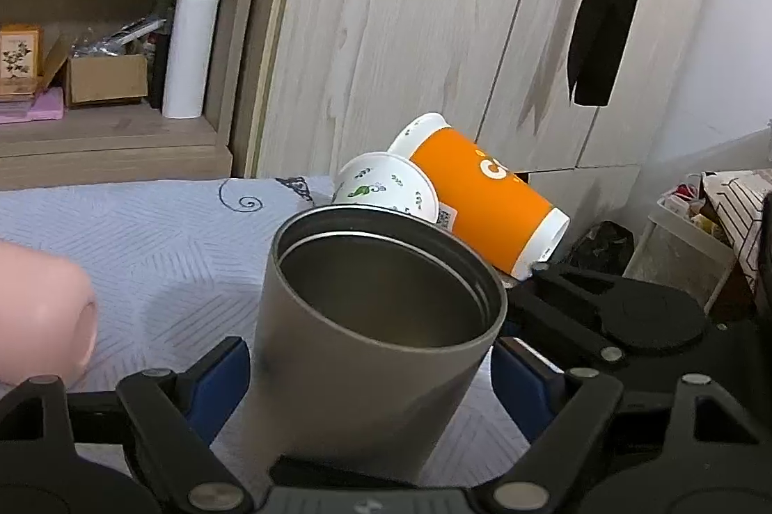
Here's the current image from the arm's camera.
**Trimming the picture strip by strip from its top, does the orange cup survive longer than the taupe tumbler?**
no

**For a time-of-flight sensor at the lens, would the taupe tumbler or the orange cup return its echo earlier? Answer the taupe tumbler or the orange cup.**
the taupe tumbler

